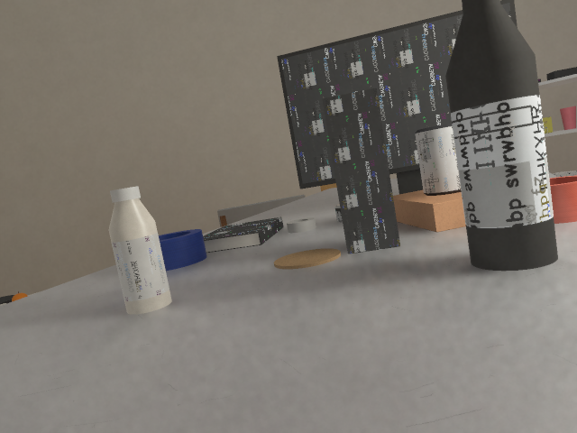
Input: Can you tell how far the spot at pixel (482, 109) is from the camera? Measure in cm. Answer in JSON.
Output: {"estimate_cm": 38.4}
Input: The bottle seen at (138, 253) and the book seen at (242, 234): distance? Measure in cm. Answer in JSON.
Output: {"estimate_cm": 33.5}
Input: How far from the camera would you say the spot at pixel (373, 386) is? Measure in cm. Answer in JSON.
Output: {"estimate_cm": 24.1}
